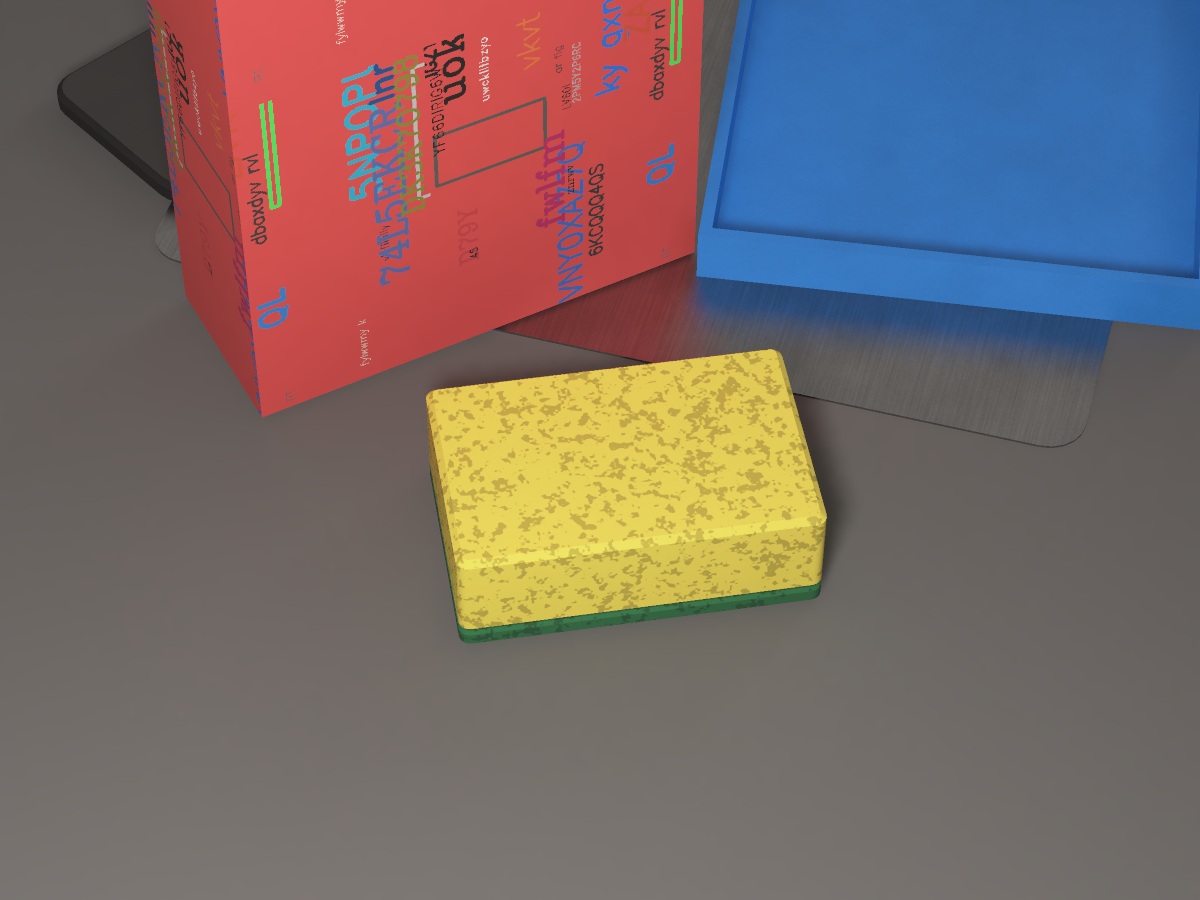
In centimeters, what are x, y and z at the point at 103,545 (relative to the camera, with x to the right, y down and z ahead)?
(-15.2, 2.9, 100.1)

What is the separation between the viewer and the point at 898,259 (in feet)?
3.470

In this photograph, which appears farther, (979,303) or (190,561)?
(979,303)

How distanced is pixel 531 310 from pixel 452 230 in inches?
2.21

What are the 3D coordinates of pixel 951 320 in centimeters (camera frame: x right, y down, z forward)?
(11.5, -4.2, 106.4)

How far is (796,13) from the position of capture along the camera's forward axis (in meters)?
1.159

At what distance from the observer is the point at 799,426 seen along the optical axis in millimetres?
985

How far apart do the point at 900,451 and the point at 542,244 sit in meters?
0.132

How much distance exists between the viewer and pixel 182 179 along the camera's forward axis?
1.015m

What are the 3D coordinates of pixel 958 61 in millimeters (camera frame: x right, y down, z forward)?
(125, -136, 1142)

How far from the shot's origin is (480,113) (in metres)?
0.987

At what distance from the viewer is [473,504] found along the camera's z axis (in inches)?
37.89

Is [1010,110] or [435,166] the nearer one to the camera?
[435,166]

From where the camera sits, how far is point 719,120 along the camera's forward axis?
3.605 ft

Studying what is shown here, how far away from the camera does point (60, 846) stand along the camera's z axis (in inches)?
36.51

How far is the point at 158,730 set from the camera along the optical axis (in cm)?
95.5

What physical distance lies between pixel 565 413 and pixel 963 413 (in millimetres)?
136

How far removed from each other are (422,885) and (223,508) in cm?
15.4

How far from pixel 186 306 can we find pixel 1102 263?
30.1cm
